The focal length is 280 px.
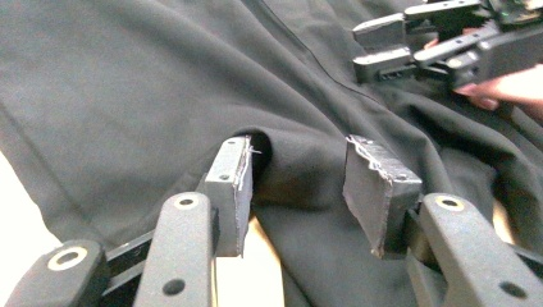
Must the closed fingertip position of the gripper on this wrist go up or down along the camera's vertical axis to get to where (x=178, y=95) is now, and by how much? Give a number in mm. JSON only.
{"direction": "up", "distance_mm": 42}

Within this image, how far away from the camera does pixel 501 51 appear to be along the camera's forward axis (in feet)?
0.566

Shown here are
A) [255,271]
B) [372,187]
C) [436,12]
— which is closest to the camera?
[372,187]

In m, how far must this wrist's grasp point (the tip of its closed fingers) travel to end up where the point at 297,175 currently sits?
0.055

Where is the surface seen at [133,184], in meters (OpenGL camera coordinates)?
(-0.076, -0.017, -0.153)

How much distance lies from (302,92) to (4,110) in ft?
0.617

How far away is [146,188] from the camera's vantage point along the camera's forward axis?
0.509 feet

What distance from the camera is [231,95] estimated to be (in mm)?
202

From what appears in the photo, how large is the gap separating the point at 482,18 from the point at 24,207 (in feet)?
0.987

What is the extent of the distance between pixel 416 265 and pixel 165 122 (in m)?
0.159

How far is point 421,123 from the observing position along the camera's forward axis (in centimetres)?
23.5

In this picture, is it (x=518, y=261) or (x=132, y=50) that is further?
(x=132, y=50)

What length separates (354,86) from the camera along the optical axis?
0.239m

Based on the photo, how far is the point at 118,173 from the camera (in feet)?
0.495

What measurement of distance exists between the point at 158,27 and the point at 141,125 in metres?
0.081

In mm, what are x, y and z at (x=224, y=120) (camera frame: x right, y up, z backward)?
(-31, 22, -186)

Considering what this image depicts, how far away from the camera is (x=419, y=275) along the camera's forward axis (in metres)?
0.068

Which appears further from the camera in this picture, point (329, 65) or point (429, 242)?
point (329, 65)

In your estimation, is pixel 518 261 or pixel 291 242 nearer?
pixel 518 261

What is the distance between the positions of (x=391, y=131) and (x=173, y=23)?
18.5cm

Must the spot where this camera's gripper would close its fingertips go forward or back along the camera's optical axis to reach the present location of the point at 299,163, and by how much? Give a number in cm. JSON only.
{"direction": "forward", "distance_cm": 5.2}

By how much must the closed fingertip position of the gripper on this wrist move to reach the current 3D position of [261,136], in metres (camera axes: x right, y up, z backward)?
(-0.016, 0.012, -0.052)

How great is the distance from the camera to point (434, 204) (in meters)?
0.069

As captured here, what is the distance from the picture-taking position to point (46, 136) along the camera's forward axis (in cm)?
15.0

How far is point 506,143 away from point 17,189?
1.032 ft

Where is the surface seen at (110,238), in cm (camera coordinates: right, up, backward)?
(-7.7, -4.1, -13.2)

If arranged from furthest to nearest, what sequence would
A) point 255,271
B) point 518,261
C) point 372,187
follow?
1. point 255,271
2. point 372,187
3. point 518,261
